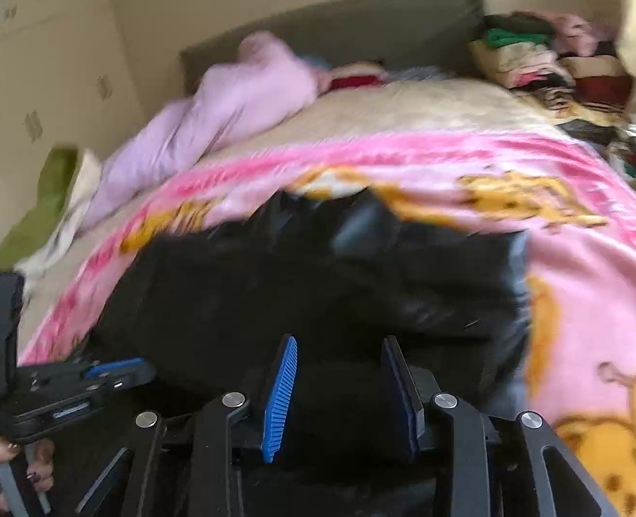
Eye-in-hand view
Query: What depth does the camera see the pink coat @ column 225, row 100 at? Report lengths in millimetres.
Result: 804 mm
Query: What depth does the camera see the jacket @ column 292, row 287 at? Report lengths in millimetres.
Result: 243 mm
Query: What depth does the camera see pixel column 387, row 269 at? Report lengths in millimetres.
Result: 214 mm
